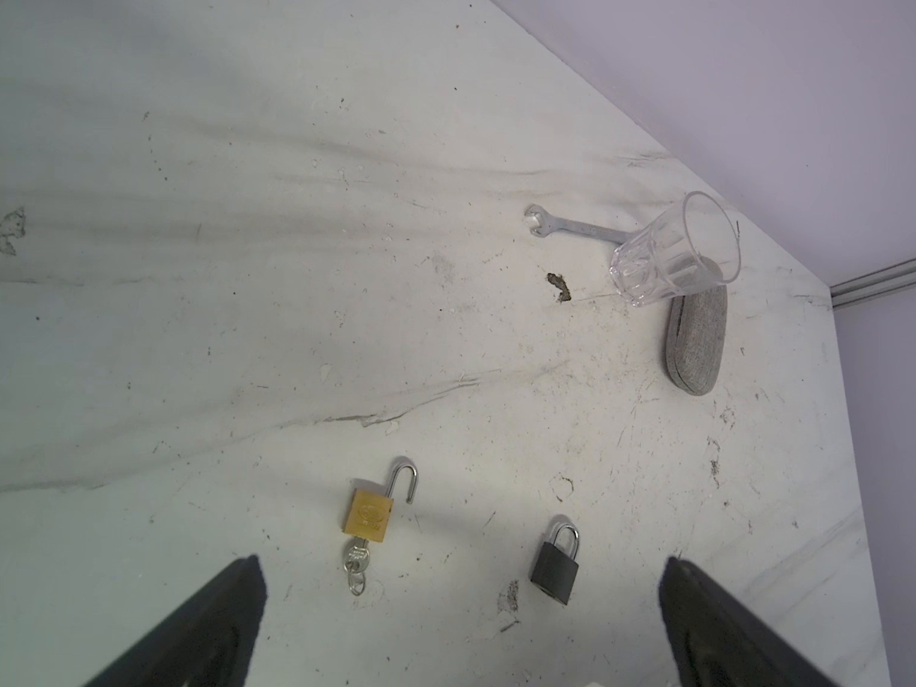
> To reach the brass padlock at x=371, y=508, does the grey case at x=695, y=333 need to go left or right, judging by the image?
A. left
B. right
A. left
> i'm wondering: would 5.7 inches forward take the fingertips past the grey case at x=695, y=333?
A. No
B. Yes
A. No
> Relative to the photo, should the brass padlock be pushed down or up so it arrives at the grey case at x=695, y=333?
A. down
B. up
B. up
> How does the brass padlock compare with the grey case at x=695, y=333 in distance from the camera? Select farther or closer.
A. closer
B. farther
A. closer
